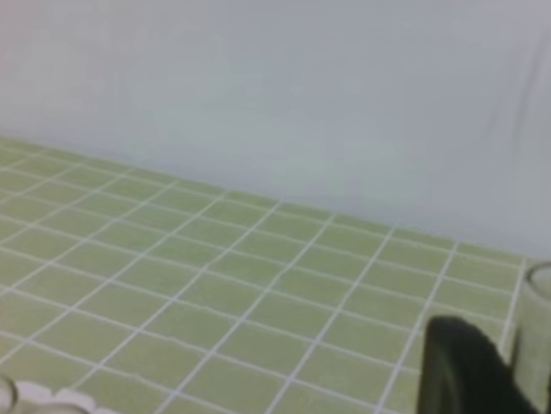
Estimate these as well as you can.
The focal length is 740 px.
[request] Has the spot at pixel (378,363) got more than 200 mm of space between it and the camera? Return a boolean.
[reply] true
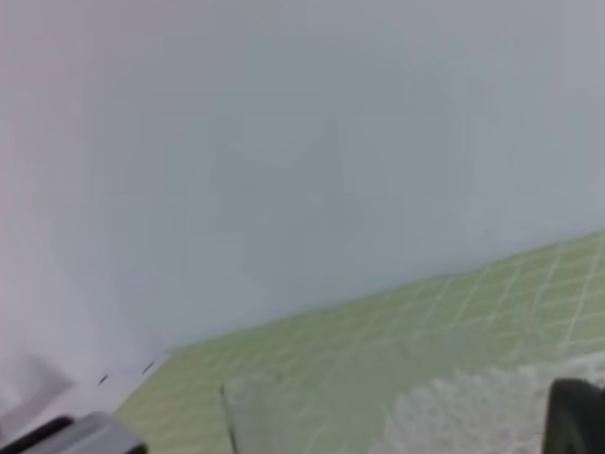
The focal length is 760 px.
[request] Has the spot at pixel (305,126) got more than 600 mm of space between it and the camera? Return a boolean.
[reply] true
